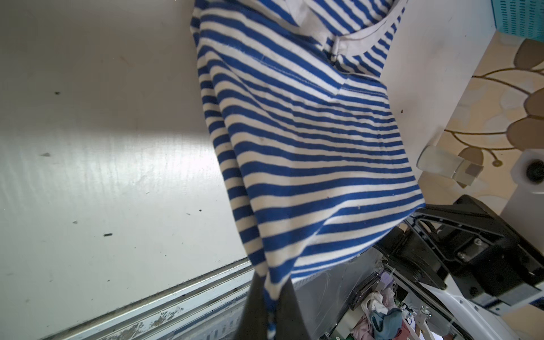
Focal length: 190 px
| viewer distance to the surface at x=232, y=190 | 3.8 in |
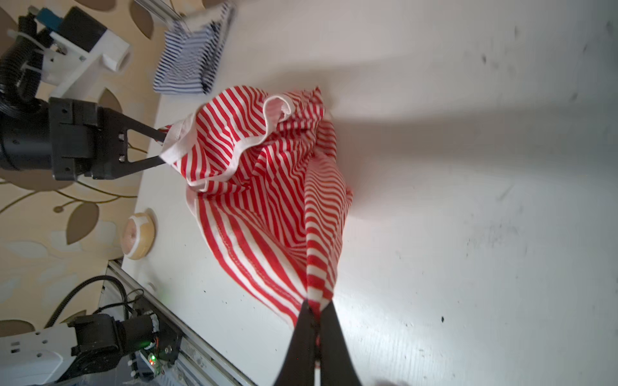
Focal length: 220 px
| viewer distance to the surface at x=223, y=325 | 15.7 in |
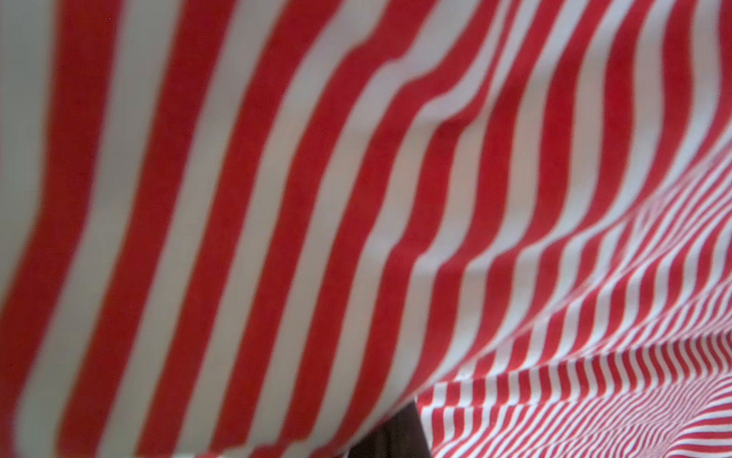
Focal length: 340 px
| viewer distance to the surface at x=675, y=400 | 6.9 in |
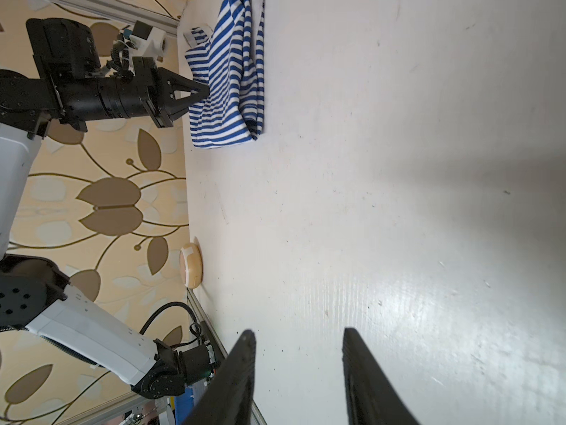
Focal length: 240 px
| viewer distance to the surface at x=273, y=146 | 10.7 in |
